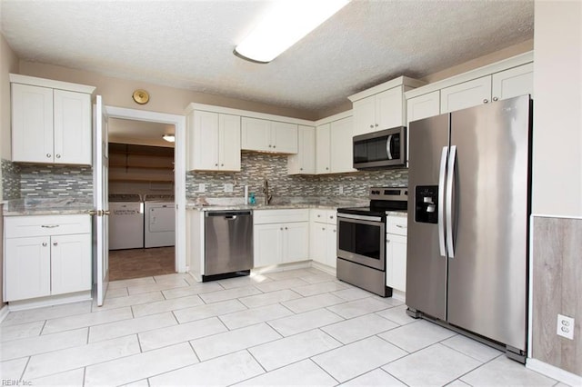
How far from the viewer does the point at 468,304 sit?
87.0 inches

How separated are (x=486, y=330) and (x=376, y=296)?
1174 millimetres

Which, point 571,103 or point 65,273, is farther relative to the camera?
point 65,273

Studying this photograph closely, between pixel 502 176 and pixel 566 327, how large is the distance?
94cm

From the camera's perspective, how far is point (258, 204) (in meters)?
4.40

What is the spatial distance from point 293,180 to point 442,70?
102 inches

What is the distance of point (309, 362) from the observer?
1938 mm

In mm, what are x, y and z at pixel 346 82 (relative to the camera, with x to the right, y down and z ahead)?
(671, -1359, 3764)

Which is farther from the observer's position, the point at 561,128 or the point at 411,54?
the point at 411,54

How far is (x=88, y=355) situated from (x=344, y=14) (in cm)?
297

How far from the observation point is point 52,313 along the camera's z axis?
8.82 ft

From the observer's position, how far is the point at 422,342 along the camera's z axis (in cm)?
221

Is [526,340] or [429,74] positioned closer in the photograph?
[526,340]

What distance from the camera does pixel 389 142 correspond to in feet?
11.0

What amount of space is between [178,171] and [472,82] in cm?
349

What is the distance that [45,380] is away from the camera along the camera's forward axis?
5.66ft

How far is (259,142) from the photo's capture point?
14.2 ft

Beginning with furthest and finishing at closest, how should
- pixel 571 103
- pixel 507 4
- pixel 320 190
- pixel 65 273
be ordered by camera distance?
pixel 320 190 → pixel 65 273 → pixel 507 4 → pixel 571 103

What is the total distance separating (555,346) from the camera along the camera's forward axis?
1803 mm

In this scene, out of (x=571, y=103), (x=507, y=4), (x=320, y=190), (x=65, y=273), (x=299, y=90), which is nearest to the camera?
(x=571, y=103)

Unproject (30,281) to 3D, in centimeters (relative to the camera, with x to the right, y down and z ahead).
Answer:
(-232, 78, 274)

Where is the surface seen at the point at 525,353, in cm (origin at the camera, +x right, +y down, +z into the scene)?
(147, 100, 193)

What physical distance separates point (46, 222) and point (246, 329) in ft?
6.84
